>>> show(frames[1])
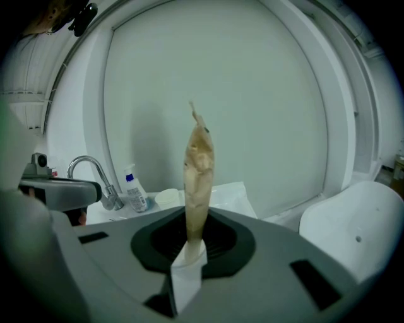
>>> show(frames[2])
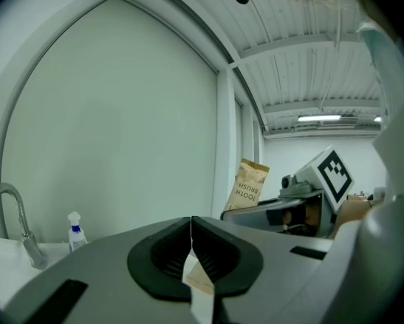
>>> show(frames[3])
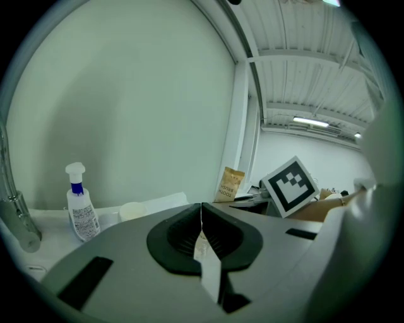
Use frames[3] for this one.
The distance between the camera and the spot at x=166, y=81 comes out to 0.376 metres.
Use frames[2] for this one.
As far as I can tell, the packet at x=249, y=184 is 0.164 metres from the camera.
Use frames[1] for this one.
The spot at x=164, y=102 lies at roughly 0.393 metres from the camera.
